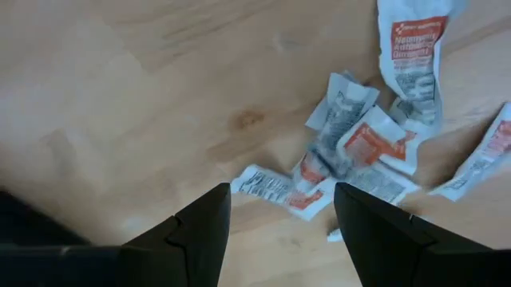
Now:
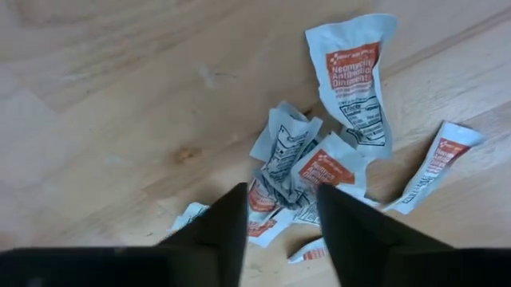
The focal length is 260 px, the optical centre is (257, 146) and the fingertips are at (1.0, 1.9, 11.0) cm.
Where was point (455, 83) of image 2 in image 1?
out of view
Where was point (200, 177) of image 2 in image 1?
[258, 143]
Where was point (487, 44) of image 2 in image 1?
out of view
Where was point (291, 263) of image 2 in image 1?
[329, 241]
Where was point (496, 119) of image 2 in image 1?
out of view
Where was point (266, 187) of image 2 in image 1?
[316, 157]
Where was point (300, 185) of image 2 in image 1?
[346, 159]
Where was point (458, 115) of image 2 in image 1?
out of view
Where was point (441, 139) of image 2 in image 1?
[502, 122]
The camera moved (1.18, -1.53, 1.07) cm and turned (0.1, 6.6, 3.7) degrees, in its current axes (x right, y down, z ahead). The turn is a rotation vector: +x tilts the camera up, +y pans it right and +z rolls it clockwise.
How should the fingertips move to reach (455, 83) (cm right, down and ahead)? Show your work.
In image 1: out of view, so can't triangulate
Depth ≈ 10.7 cm
Right of the camera ≈ 8.3 cm
Down from the camera ≈ -2.6 cm
From the fingertips = (right, down, depth) - fingertips = (8.3, -2.6, 10.7) - (1.0, 1.9, 11.0) = (7.3, -4.5, -0.3) cm
Would closing now pinch that exact spot? no
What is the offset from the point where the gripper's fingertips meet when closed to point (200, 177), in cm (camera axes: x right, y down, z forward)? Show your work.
In image 1: (258, 143)
Lens distortion: small
With the camera's turn undone = (258, 143) rotated by (-0.1, -6.6, -3.7) degrees = (228, 144)
Disparity in y = 144 - 177 = -33 px
Pixels from centre = 144 - 146 = -2 px
Depth = (focal length · move down - pixels from centre · move ahead) / disparity = (260 · (-1.53) - (-2) · 1.07) / (-33) = (-397.8 - (-2.14)) / (-33) = -395.66 / (-33) = 12.0 cm
Right of the camera = (x - centre x) · depth / focal length = (200 - 257) · 12.0 / 260 = -2.6 cm
Down from the camera = (y - centre y) · depth / focal length = (177 - 146) · 12.0 / 260 = 1.4 cm
From the fingertips = (right, down, depth) - fingertips = (-2.6, 1.4, 12.0) - (1.0, 1.9, 11.0) = (-3.6, -0.5, 1.0) cm
Would closing now pinch that exact spot? maybe
